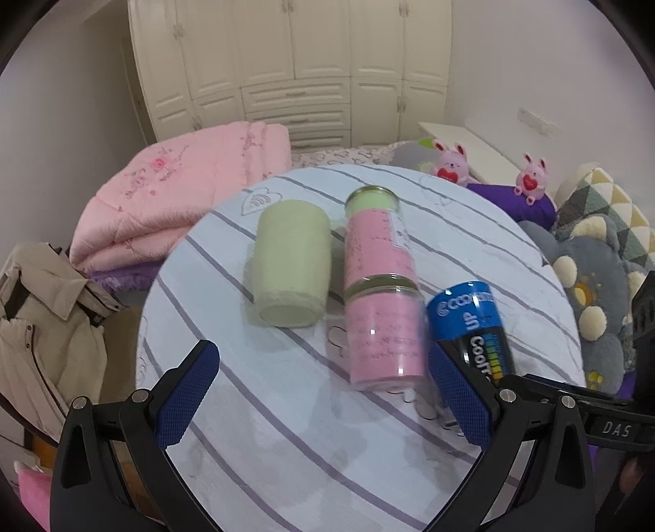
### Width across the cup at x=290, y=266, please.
7.3 centimeters

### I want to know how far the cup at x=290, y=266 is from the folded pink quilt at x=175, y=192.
75.1 centimeters

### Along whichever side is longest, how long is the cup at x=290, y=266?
12.2 centimeters

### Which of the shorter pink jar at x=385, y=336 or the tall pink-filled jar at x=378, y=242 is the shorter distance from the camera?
the shorter pink jar

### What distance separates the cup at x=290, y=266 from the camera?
20.7 centimeters

